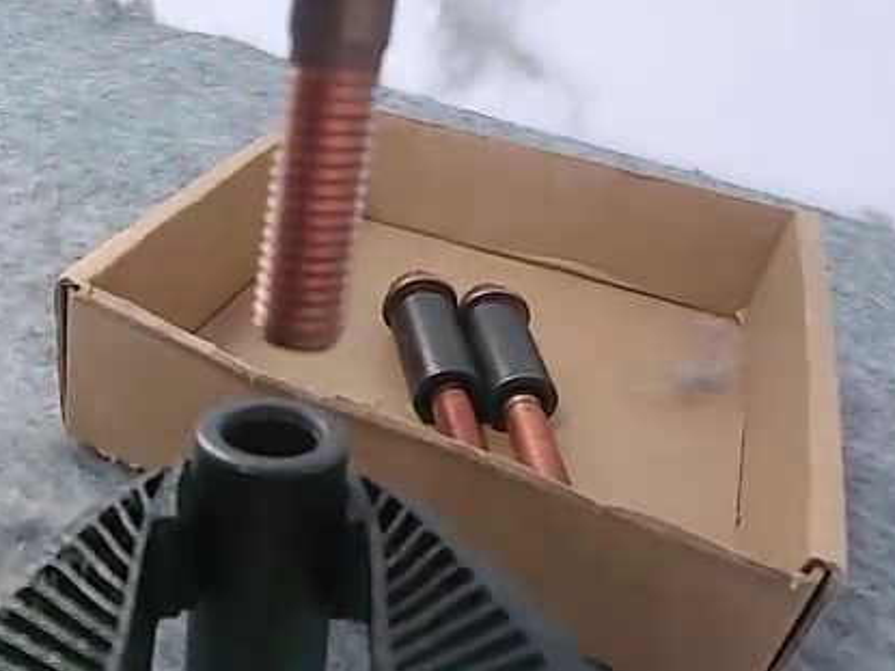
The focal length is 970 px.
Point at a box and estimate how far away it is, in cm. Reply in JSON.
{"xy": [788, 339], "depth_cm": 23.9}
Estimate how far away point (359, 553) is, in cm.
11.5
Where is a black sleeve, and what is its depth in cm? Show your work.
Location: (262, 546)
Edge pixels: (182, 561), (352, 551)
Span in the image = √((352 - 182)² + (561 - 551)²) = 170 px
True span ≈ 2.1 cm
Distance = focal length · true span / span in the image = 970 · 2.1 / 170 = 12.0 cm
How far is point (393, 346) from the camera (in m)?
0.271
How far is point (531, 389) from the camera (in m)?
0.240
